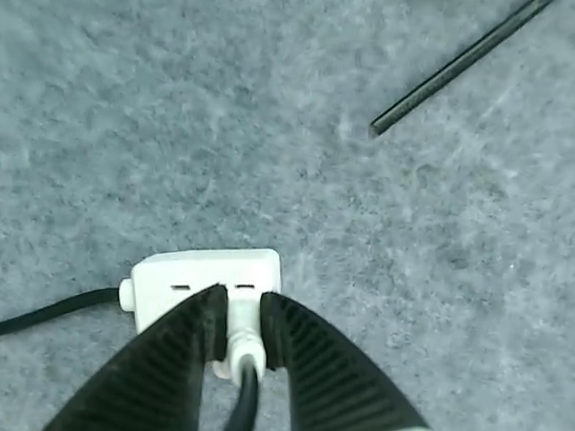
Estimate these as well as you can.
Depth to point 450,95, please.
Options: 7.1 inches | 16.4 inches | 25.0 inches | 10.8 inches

7.1 inches

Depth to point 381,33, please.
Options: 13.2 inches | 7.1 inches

7.1 inches

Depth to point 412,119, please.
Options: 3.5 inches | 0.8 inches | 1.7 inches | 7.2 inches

7.2 inches

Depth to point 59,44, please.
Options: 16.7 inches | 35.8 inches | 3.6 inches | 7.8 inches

7.8 inches

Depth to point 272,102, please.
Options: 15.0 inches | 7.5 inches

7.5 inches

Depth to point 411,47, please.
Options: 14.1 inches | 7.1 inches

7.1 inches

